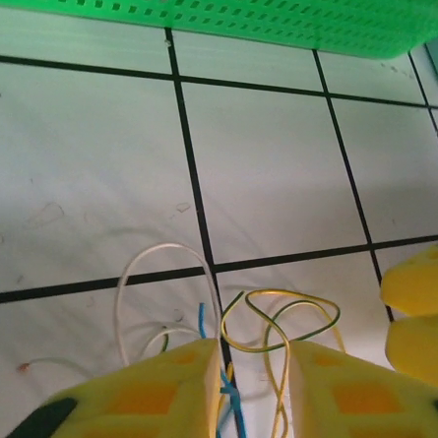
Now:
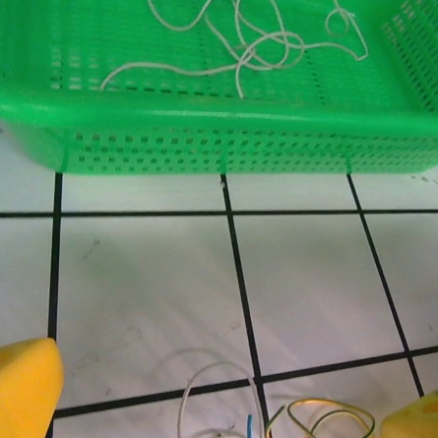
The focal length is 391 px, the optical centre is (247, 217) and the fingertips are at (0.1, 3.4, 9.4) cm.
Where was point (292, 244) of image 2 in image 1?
[250, 122]
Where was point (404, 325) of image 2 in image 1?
[367, 217]
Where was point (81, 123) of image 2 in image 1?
out of view
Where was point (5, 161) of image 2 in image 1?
out of view
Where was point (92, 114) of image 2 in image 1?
out of view
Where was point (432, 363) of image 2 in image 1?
[393, 257]
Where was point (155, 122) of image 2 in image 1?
out of view
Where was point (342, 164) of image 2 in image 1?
[307, 37]
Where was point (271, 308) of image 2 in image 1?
[225, 191]
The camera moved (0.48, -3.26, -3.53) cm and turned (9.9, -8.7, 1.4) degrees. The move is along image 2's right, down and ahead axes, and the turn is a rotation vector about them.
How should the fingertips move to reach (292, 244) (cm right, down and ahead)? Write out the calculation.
Same point in image 1: (250, 122)
Lens distortion: small
Corrected for the turn = (250, 122) rotated by (-9.9, 8.7, -1.4) degrees = (308, 190)
Shift in y = 190 - 244 = -54 px
Pixels from centre = 190 - 217 = -27 px
Depth = (focal length * move down - pixels from centre * move ahead) / shift = (391 * (-3.26) - (-27) * (-3.53)) / (-54) = (-1274.66 - 95.31) / (-54) = -1369.97 / (-54) = 25.4 cm
Right of the camera = (x - centre x) * depth / focal length = (292 - 247) * 25.4 / 391 = 2.9 cm
Down from the camera = (y - centre y) * depth / focal length = (244 - 217) * 25.4 / 391 = 1.8 cm
From the fingertips = (right, down, depth) - fingertips = (2.9, 1.8, 25.4) - (0.1, 3.4, 9.4) = (2.8, -1.6, 16.0) cm
Between the fingers? no
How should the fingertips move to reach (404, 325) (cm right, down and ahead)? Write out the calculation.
Same point in image 1: (367, 217)
Lens distortion: small
Corrected for the turn = (367, 217) rotated by (-9.9, 8.7, -1.4) degrees = (439, 284)
Shift in y = 284 - 325 = -41 px
Pixels from centre = 284 - 217 = 67 px
Depth = (focal length * move down - pixels from centre * move ahead) / shift = (391 * (-3.26) - 67 * (-3.53)) / (-41) = (-1274.66 - (-236.51)) / (-41) = -1038.15 / (-41) = 25.3 cm
Right of the camera = (x - centre x) * depth / focal length = (404 - 247) * 25.3 / 391 = 10.2 cm
Down from the camera = (y - centre y) * depth / focal length = (325 - 217) * 25.3 / 391 = 7.0 cm
From the fingertips = (right, down, depth) - fingertips = (10.2, 7.0, 25.3) - (0.1, 3.4, 9.4) = (10.1, 3.6, 15.9) cm
Between the fingers? no
